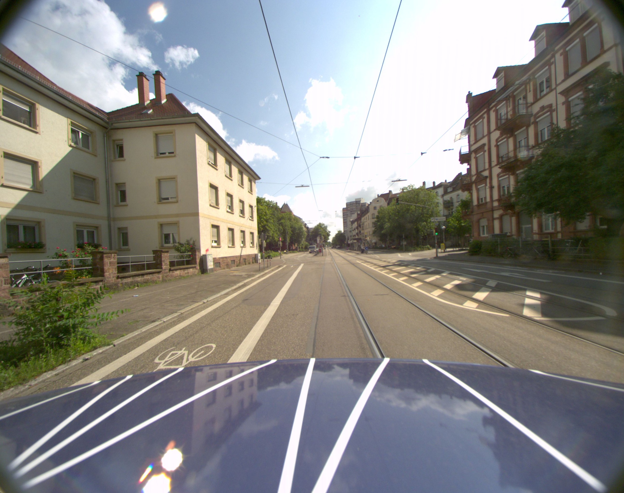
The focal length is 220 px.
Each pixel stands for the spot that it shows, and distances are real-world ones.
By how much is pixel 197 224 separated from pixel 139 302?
25.6ft

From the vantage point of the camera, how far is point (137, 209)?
1456 centimetres

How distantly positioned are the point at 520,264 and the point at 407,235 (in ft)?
124

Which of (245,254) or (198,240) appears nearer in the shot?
(198,240)

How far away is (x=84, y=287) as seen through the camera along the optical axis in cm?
739

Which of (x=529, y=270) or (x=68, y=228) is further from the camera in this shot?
(x=68, y=228)

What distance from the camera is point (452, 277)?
9.89 metres

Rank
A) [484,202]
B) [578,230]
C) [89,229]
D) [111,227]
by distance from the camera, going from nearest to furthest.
[89,229]
[111,227]
[578,230]
[484,202]

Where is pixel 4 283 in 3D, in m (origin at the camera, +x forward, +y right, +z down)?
(5.61, -7.90, 0.88)

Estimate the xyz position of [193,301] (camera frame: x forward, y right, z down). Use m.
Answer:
(7.55, -4.11, 1.80)

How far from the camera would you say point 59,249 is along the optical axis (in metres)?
11.7

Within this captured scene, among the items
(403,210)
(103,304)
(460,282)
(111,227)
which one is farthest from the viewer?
(403,210)

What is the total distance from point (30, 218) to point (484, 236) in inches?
1426

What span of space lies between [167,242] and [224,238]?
400 cm

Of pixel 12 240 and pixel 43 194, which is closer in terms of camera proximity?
pixel 12 240

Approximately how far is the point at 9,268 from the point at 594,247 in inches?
873

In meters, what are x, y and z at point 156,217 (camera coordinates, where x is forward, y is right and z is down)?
(14.43, -10.30, -2.04)

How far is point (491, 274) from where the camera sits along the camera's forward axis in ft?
33.5

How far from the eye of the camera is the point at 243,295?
840 cm

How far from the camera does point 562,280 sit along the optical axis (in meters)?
8.08

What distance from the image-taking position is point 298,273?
14.3m

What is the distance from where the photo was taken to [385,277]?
11013 mm

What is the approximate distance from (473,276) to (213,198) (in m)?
17.0
